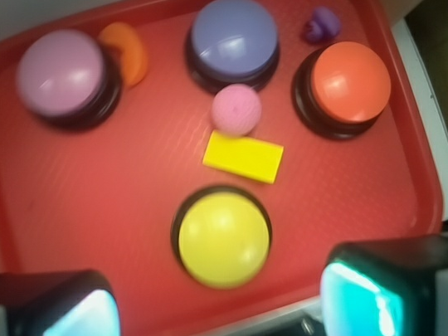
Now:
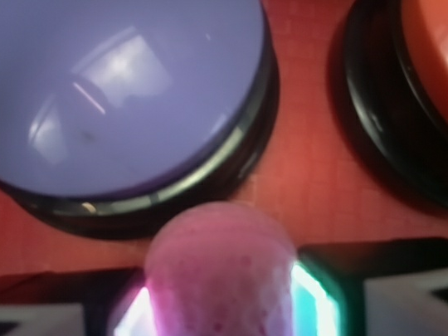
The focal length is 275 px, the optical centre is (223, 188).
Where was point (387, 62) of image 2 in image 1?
[306, 73]
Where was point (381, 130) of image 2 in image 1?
[299, 93]
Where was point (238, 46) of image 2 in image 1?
[265, 53]
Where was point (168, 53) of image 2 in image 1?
[249, 49]
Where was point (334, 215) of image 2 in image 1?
[277, 115]
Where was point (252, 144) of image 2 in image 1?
[260, 80]
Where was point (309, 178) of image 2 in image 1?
[274, 102]
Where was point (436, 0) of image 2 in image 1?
[323, 59]
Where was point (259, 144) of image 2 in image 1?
[262, 81]
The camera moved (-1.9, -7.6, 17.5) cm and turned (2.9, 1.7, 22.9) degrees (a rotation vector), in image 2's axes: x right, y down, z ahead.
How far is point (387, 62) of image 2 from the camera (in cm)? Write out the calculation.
Same point in image 1: (306, 73)
Lens distortion: too large to triangulate
Depth by eye ≈ 6.7 cm
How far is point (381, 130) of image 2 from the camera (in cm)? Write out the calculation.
Same point in image 1: (299, 93)
Lens distortion: too large to triangulate
Depth by eye ≈ 7.3 cm
